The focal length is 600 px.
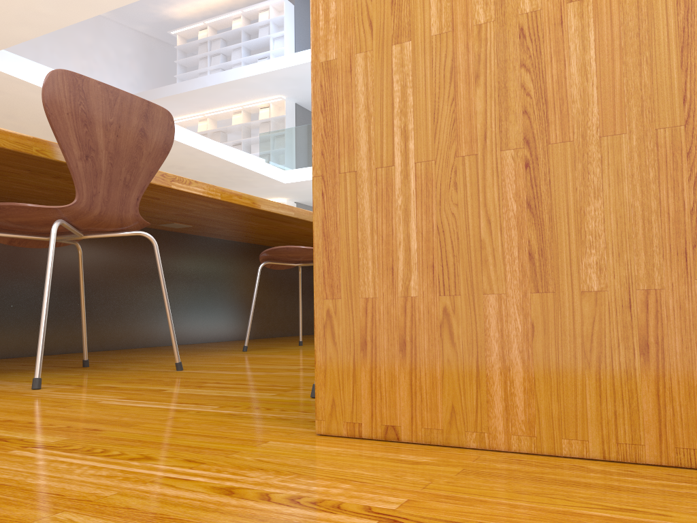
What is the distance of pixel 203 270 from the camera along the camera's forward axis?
315cm

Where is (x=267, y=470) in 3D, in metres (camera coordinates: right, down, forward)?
(-0.07, 0.19, 0.56)

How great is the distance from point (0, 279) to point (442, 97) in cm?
206

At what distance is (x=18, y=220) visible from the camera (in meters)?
1.38

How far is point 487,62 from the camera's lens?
65cm

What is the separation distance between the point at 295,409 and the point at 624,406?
1.62 feet

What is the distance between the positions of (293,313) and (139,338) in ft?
4.22

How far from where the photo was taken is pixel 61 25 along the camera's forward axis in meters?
5.53

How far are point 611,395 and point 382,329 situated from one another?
24 centimetres

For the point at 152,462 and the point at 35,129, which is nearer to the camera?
the point at 152,462

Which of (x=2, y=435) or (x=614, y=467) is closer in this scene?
(x=614, y=467)

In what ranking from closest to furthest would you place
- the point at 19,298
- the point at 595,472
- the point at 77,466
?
1. the point at 595,472
2. the point at 77,466
3. the point at 19,298

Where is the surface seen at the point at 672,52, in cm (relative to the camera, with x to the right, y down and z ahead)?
(30, -20, 57)

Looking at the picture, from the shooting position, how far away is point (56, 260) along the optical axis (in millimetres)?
2390

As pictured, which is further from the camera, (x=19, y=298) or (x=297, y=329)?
(x=297, y=329)

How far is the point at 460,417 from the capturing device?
637 mm

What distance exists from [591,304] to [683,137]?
174 mm

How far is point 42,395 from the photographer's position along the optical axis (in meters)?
1.12

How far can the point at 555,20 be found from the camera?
24.4 inches

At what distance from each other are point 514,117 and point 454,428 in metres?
0.33

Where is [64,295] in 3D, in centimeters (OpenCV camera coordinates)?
(-114, 13, 241)

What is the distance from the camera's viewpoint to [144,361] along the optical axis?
1.92m

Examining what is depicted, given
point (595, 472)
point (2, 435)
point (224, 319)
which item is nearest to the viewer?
point (595, 472)
